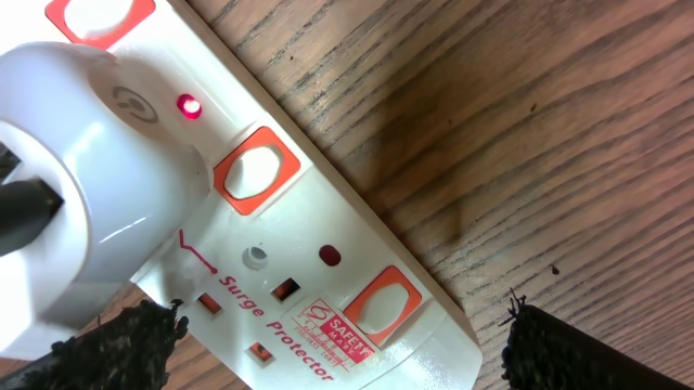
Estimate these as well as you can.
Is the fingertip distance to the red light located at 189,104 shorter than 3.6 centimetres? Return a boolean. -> false
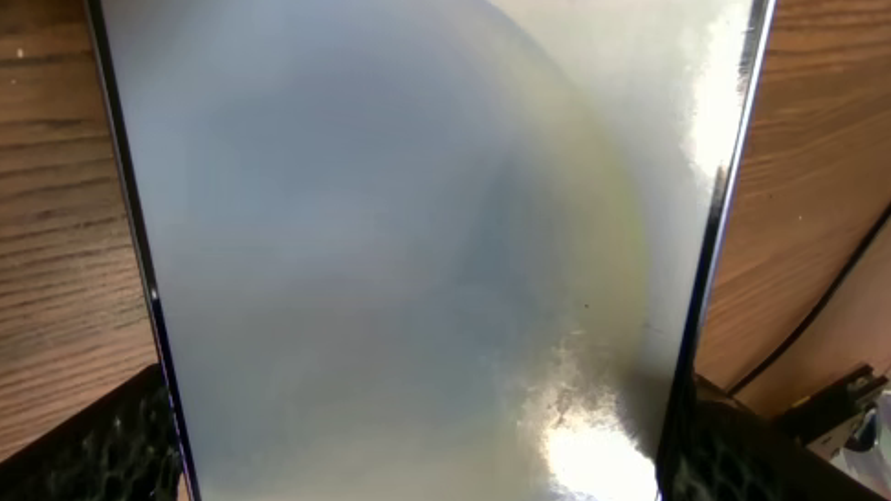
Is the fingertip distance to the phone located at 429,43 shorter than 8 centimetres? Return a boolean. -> true
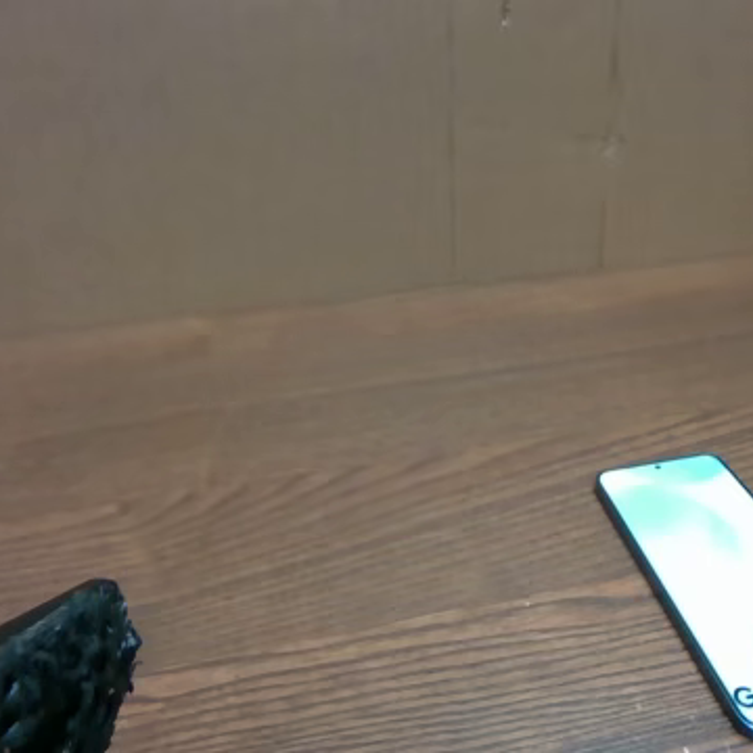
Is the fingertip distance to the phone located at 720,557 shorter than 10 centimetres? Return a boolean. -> false
